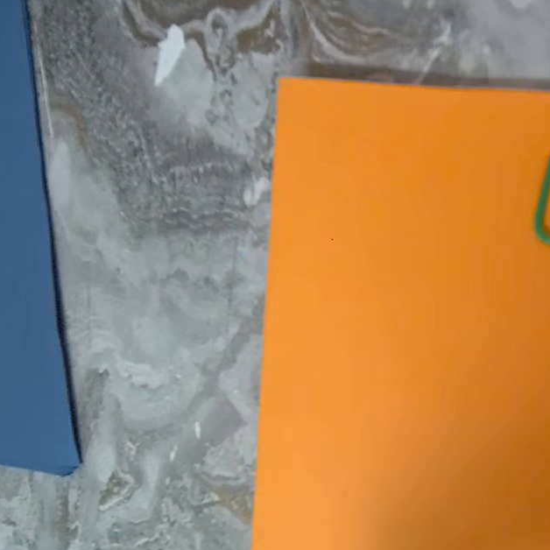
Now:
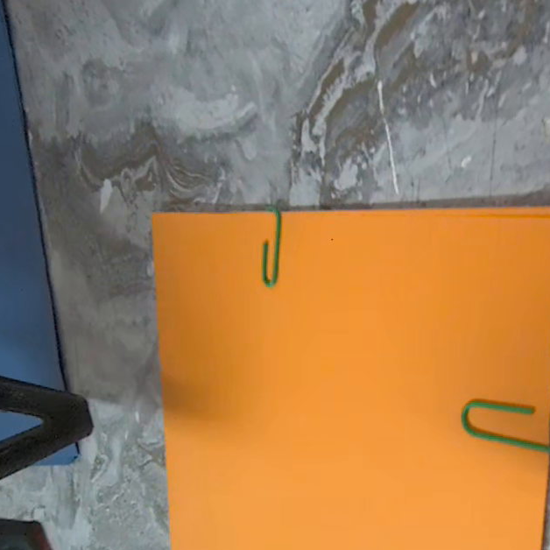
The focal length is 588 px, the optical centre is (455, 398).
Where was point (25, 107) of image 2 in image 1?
out of view
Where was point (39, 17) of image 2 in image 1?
out of view
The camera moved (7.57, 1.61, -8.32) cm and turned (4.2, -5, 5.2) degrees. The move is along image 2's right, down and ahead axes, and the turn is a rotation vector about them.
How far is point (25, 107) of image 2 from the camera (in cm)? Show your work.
Same point in image 1: out of view, so can't triangulate
Depth by eye: about 25.0 cm
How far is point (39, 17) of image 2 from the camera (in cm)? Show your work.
Same point in image 1: out of view, so can't triangulate
Depth by eye: about 23.6 cm
